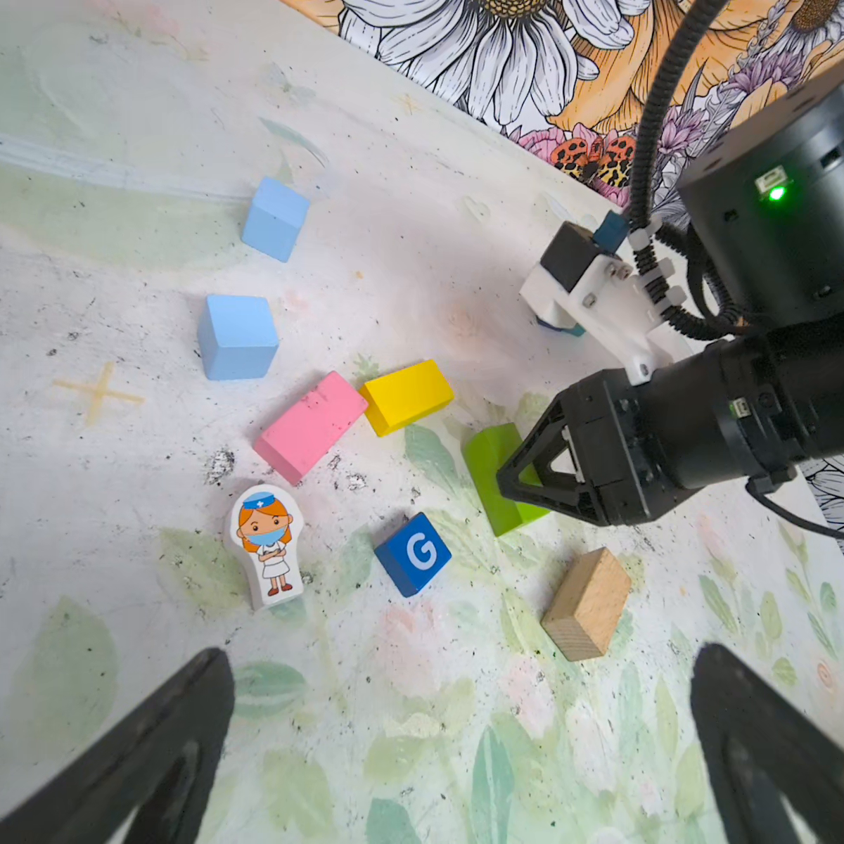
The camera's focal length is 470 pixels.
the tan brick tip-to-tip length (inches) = 2.6
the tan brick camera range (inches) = 11.1
